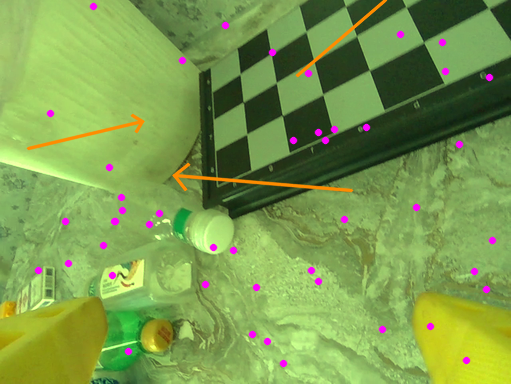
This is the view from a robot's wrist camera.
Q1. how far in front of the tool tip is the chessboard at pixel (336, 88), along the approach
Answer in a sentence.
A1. That'd be 19.5 centimetres.

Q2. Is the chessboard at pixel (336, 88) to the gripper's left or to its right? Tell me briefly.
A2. My answer: right.

